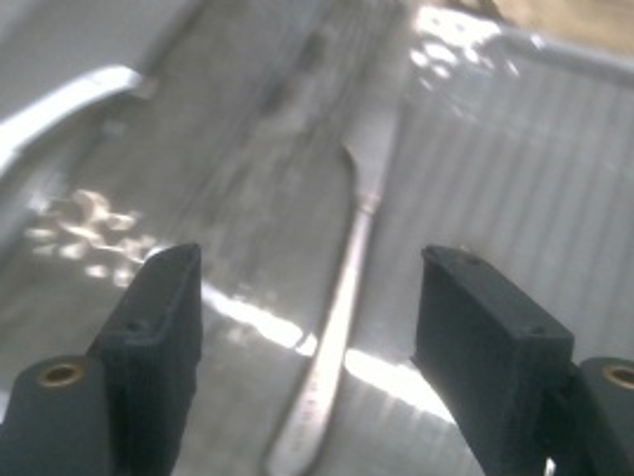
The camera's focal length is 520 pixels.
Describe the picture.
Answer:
A blurry view past two dark gripper fingers shows a metal table knife lying on a shiny grey surface, with a ridged area on the right and a curved shiny object at the left.
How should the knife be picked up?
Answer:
Grip it across its narrow handle and keep the blade pointed away from people.
Is the spot at pixel (10, 339) further away from the camera than the spot at pixel (98, 107)?
Answer:
No
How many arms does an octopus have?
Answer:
Eight
Please tell me the depth of the spot at pixel (367, 162) as seen from the camera. Tell me briefly.
Answer:
Depth: 9.2 inches.
What distance separates the metal knife @ (344, 297) from the camera? Answer in a sentence.
Answer:
It's 8.0 inches away.
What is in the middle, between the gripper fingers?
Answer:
A metal table knife
